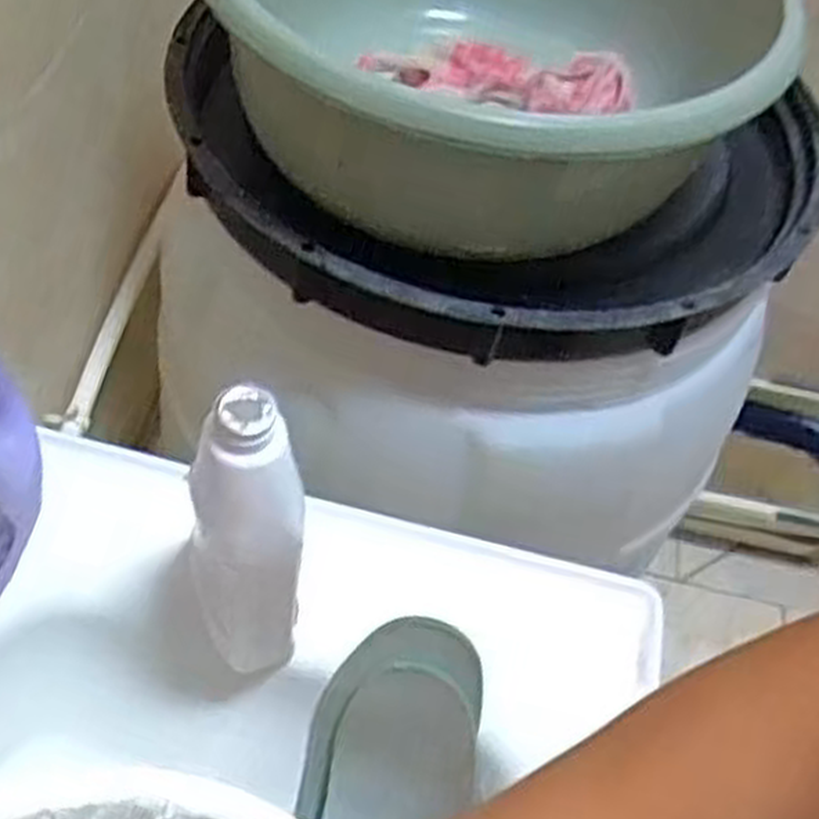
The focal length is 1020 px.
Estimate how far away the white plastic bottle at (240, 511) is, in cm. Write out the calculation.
Edges: (247, 384), (247, 673)
Actual span ≈ 14.0 cm
Span in the image = 673 - 384 = 289 px
Distance = focal length · actual span / span in the image = 1020 · 14.0 / 289 = 49.4 cm
